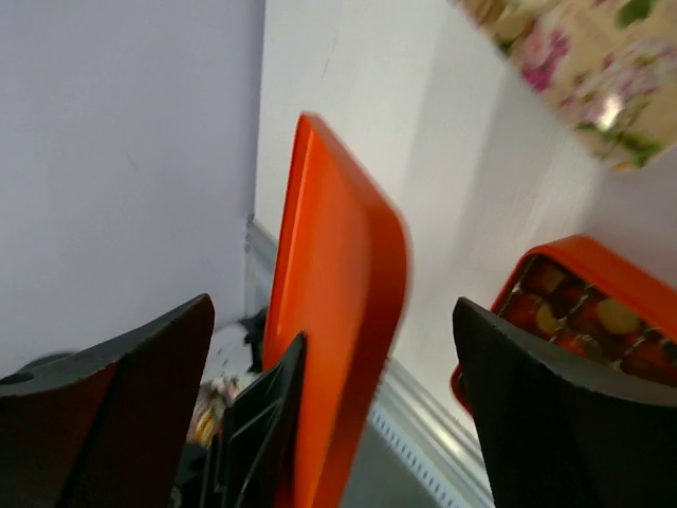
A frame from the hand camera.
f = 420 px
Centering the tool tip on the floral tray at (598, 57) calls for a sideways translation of 18.7 centimetres right.
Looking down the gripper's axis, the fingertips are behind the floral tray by 21.5 centimetres.
